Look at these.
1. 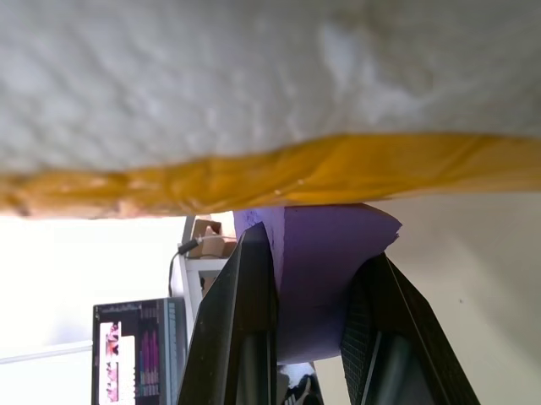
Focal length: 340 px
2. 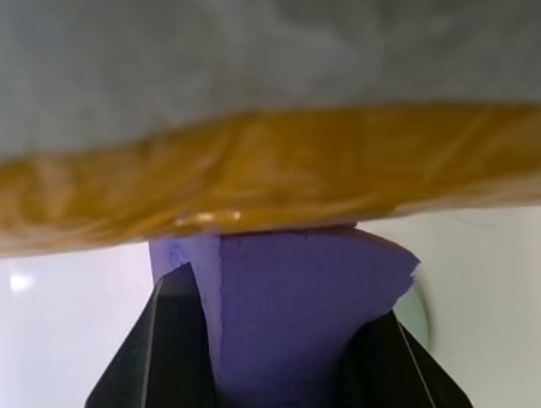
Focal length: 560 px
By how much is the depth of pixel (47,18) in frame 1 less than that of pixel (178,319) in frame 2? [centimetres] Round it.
3 cm.
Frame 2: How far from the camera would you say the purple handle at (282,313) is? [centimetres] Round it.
About 7 cm.
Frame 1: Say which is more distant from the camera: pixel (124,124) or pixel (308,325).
Pixel (308,325).
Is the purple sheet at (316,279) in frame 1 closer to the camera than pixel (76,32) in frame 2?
No.
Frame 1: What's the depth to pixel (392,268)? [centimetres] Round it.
About 7 cm.
